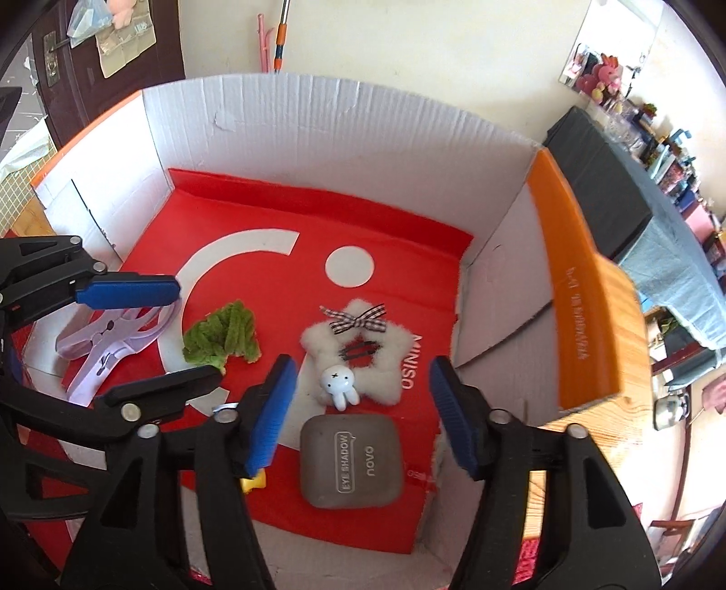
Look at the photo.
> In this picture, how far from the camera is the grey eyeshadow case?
106 mm
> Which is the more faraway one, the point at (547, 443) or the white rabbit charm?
The white rabbit charm
